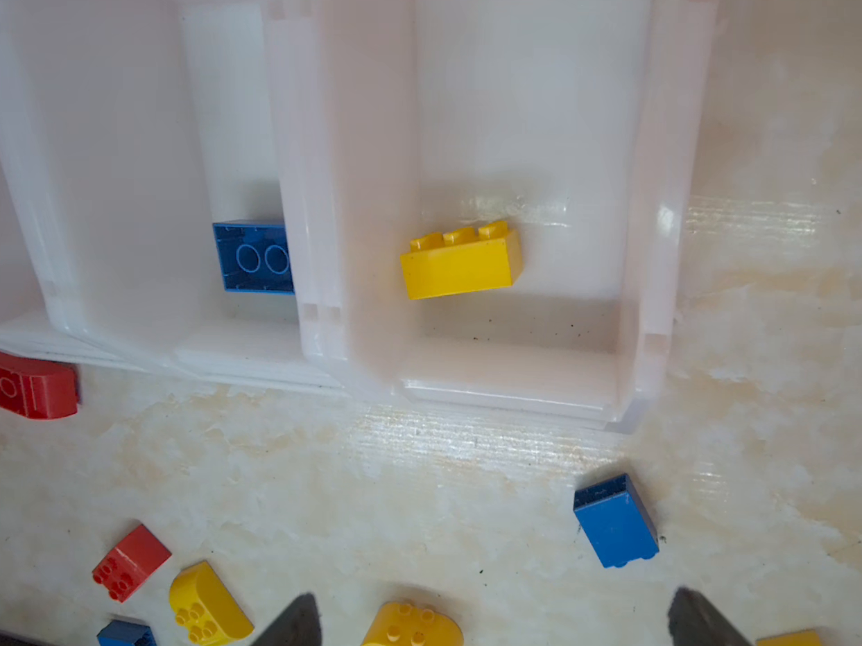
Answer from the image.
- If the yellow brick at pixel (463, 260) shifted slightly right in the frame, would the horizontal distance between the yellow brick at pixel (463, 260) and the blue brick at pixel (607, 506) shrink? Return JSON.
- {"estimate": "yes"}
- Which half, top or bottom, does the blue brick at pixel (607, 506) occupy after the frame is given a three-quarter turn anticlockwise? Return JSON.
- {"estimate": "bottom"}
